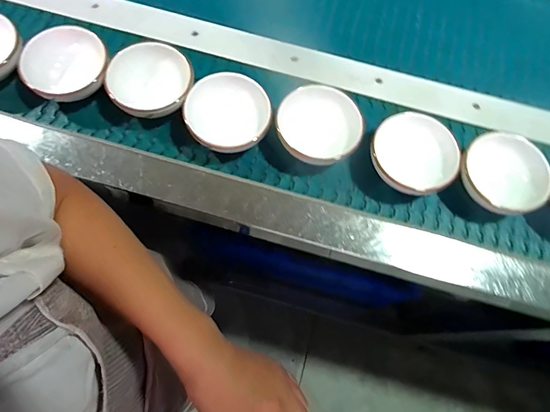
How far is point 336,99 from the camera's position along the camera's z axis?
1.641 ft

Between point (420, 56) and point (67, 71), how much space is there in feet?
1.700

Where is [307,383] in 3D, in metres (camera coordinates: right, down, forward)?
(0.108, 0.587, 1.282)

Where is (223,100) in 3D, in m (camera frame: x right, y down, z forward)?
(-0.066, -0.135, 0.495)

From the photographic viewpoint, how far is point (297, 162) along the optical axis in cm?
52.2

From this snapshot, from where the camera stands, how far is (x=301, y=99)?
49.7 cm

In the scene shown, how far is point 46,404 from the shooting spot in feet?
0.707

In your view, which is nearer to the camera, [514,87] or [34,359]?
[34,359]

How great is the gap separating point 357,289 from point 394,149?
1.850ft

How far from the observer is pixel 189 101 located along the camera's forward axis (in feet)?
1.615

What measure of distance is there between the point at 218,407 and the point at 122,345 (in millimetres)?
169

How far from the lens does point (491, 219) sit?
1.672 ft

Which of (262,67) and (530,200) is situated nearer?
(530,200)

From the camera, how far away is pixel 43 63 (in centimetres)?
52.0

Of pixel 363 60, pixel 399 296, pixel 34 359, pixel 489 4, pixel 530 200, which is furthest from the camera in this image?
pixel 399 296

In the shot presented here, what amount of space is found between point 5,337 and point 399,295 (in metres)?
0.853

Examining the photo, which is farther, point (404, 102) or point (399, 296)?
point (399, 296)

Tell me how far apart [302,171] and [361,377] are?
3.124 feet

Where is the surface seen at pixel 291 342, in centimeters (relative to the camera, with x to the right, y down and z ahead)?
(5.5, 44.7, 126.6)

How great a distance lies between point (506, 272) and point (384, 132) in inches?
8.48

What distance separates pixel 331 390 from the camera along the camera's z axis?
126.9 cm

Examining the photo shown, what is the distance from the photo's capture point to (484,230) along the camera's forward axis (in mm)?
506

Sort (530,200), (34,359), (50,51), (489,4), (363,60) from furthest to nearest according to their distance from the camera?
(489,4) > (363,60) > (50,51) > (530,200) > (34,359)
